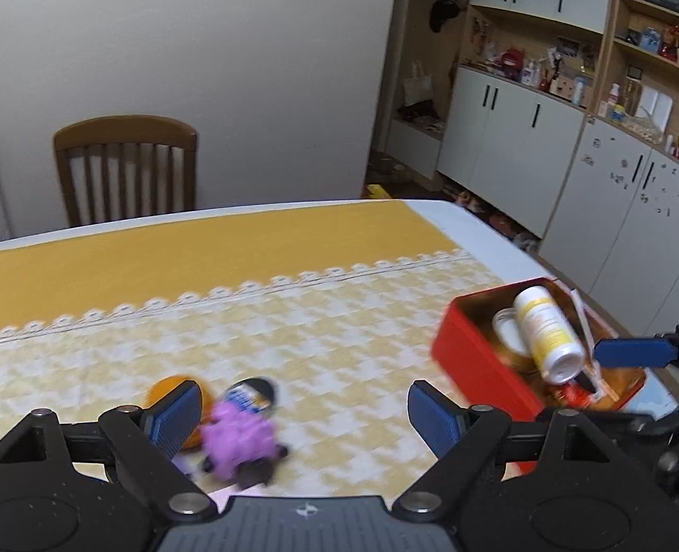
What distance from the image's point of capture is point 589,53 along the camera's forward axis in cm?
176.9

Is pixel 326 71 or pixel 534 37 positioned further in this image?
pixel 534 37

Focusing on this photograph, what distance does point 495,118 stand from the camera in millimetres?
2189

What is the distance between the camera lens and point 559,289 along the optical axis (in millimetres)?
424

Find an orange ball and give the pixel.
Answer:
(164, 387)

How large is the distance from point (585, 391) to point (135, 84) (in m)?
1.200

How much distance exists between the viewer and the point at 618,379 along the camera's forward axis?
1.180ft

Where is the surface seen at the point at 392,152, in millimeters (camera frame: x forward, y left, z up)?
(3150, -450, 1019)

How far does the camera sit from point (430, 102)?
297.2 cm

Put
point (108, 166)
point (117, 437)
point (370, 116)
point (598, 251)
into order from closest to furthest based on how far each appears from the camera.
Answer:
point (117, 437), point (108, 166), point (370, 116), point (598, 251)

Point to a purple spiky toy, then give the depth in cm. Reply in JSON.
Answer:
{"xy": [238, 437], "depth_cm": 23.2}

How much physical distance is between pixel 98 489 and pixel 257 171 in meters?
1.299

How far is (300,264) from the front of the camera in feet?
1.573

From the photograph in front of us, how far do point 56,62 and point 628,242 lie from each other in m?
2.402

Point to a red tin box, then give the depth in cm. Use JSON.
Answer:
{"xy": [478, 363], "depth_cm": 32.4}

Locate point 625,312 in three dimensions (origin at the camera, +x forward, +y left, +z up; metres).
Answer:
(1.654, -1.494, -0.168)

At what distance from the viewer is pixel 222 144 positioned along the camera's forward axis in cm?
115.9

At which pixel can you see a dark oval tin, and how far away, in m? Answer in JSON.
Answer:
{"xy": [257, 395], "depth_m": 0.300}

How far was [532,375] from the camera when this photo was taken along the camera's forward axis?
374 mm

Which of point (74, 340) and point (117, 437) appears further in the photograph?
point (74, 340)

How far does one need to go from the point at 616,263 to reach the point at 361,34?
162.3cm
